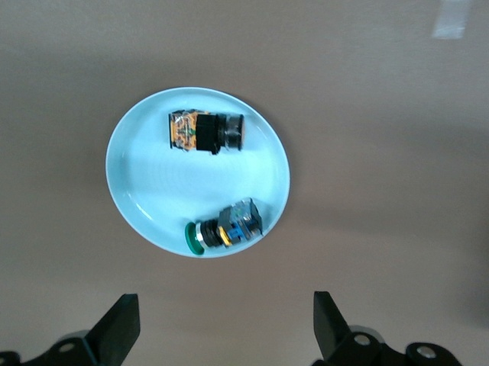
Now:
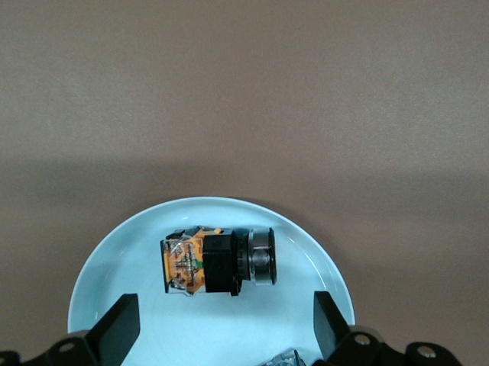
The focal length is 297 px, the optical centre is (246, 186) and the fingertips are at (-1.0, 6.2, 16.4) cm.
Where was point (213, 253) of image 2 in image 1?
[203, 125]
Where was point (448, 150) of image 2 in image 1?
[372, 74]
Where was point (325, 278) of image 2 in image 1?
[275, 154]
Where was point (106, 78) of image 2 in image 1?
out of view
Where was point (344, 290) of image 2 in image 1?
[286, 164]
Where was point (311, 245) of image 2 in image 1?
[267, 129]
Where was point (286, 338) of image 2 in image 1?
[246, 190]
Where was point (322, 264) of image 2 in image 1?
[273, 143]
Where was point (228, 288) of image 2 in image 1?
[210, 149]
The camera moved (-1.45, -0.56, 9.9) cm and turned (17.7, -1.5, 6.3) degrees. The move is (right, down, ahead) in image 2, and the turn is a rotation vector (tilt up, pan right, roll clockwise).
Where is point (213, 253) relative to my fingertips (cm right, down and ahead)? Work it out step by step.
In image 1: (203, 125)
Lens distortion: small
Without the rotation = (203, 125) rotated by (-17.7, 1.5, -6.3) degrees = (210, 222)
Disparity in y = 222 - 253 = -31 px
Pixels from centre = 222 - 186 = 36 px
Depth = (focal length × move down - pixels from centre × move ahead) / disparity = (297 × (-0.56) - 36 × 9.9) / (-31) = (-166.32 - 356.4) / (-31) = -522.72 / (-31) = 16.9 cm
Right of the camera = (x - centre x) × depth / focal length = (213 - 246) × 16.9 / 297 = -1.9 cm
Down from the camera = (y - centre y) × depth / focal length = (253 - 186) × 16.9 / 297 = 3.8 cm
Offset = (right, down, depth) - fingertips = (-1.9, 3.8, 16.9) - (-1.0, 6.2, 16.4) = (-0.9, -2.4, 0.5) cm
Between the fingers? no
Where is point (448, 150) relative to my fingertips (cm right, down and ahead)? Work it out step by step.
In image 1: (372, 74)
Lens distortion: small
Without the rotation = (372, 74) rotated by (-17.7, 1.5, -6.3) degrees = (365, 157)
Disparity in x = 365 - 448 = -83 px
Pixels from centre = 365 - 246 = 119 px
Depth = (focal length × move right - pixels from centre × move ahead) / disparity = (297 × (-1.45) - 119 × 9.9) / (-83) = (-430.65 - 1178.1) / (-83) = -1608.75 / (-83) = 19.4 cm
Right of the camera ≈ 13.4 cm
Down from the camera ≈ -2.4 cm
Offset = (right, down, depth) - fingertips = (13.4, -2.4, 19.4) - (-1.0, 6.2, 16.4) = (14.4, -8.6, 3.0) cm
Between the fingers? no
